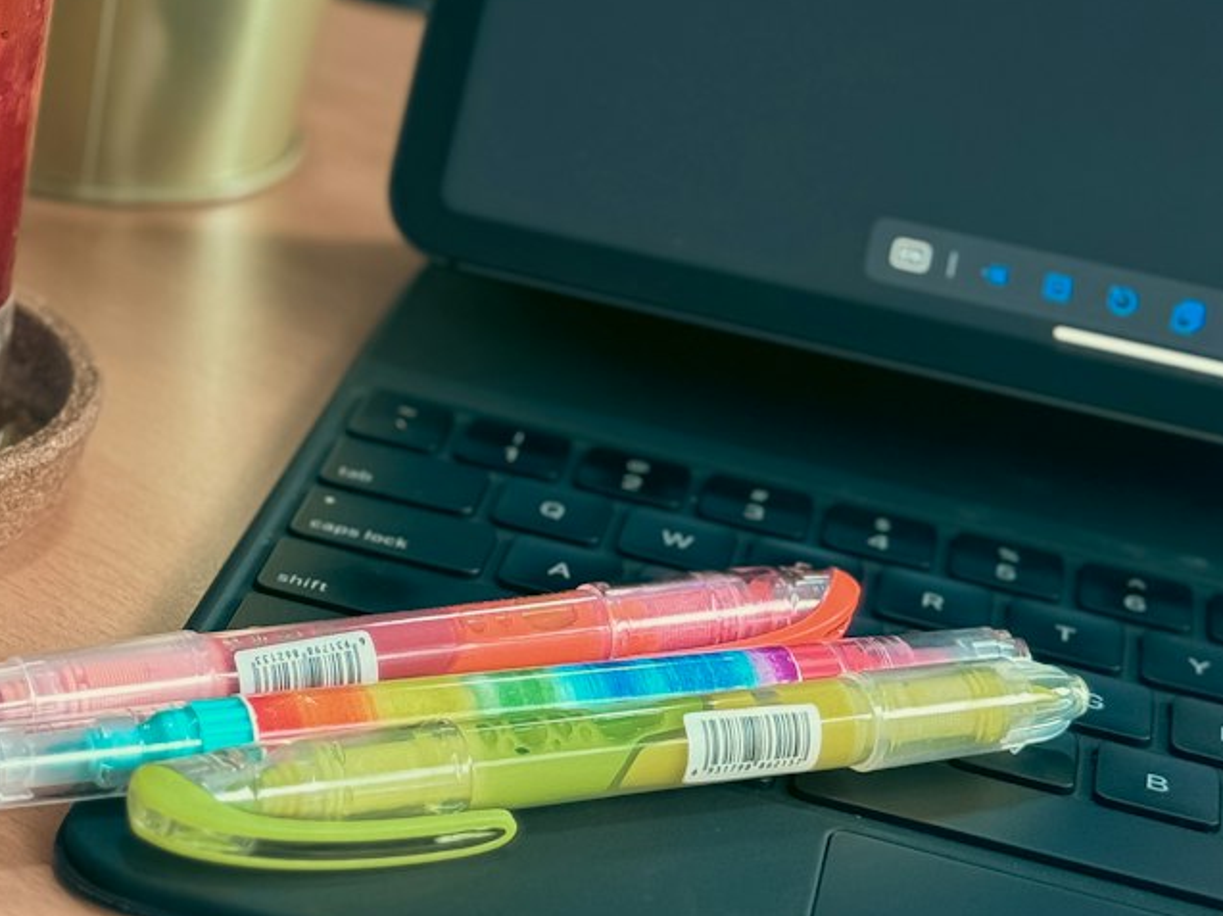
Estimate how far from the lens the green highlighter pen at pixel <573, 761> is.
Answer:
45.5 centimetres.
I'd like to know the distance between the green highlighter pen at pixel <573, 761> and the pink highlighter pen at pixel <406, 646>.
Answer:
2.7 centimetres.
Check the length of the green highlighter pen at pixel <573, 761>.
Answer:
11.4 centimetres.
Depth estimate for the pink highlighter pen at pixel <406, 646>, please.
Answer:
46.9 centimetres.
